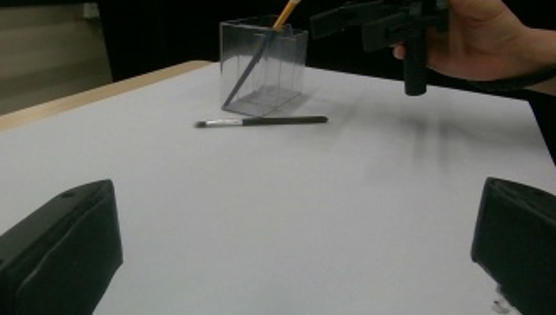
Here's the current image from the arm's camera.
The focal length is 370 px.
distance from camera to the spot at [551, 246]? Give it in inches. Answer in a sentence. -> The camera is separated from the spot at [551, 246] by 2.8 inches.
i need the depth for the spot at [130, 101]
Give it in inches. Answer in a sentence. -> From the lens, the spot at [130, 101] is about 17.8 inches away.
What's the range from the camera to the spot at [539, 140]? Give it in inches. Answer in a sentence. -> The z-distance from the camera to the spot at [539, 140] is 17.1 inches.
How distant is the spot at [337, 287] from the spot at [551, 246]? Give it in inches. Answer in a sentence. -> The Euclidean distance from the spot at [551, 246] to the spot at [337, 287] measures 6.0 inches.
